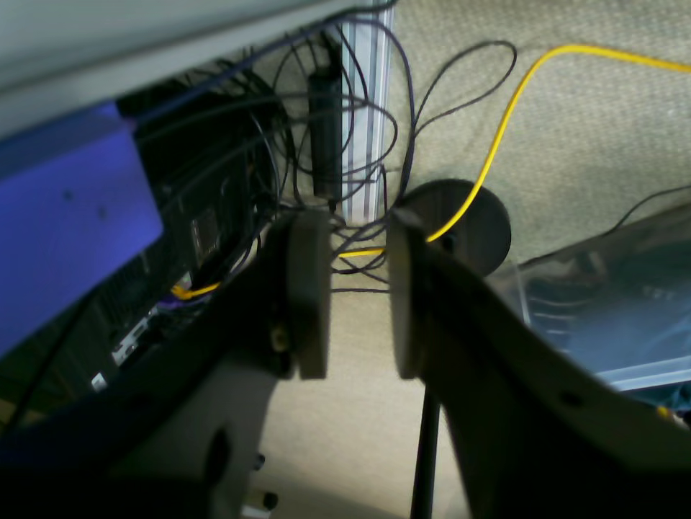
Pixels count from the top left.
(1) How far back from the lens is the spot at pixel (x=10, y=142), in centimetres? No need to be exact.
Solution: Roughly 11 centimetres
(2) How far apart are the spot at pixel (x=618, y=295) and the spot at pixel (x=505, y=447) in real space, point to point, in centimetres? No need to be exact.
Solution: Roughly 61 centimetres
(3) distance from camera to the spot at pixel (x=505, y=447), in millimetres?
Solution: Roughly 64 millimetres
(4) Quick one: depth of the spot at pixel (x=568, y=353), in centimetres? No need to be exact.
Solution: Roughly 54 centimetres
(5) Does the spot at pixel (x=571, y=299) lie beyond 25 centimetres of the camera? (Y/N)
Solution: Y
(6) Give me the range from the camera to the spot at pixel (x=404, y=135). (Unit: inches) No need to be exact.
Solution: Roughly 25 inches
